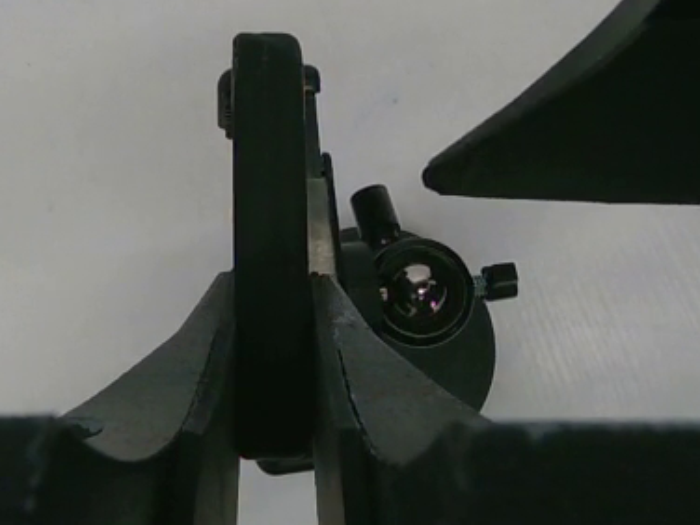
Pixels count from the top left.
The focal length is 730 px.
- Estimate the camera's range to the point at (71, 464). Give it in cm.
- 3.9 cm.
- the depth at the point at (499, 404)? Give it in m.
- 0.352 m.
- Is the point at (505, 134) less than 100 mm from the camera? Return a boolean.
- False
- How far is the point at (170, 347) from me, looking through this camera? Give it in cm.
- 10.1 cm.
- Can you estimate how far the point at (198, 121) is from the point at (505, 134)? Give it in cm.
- 21.7 cm.
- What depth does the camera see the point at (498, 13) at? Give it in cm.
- 39.1 cm.
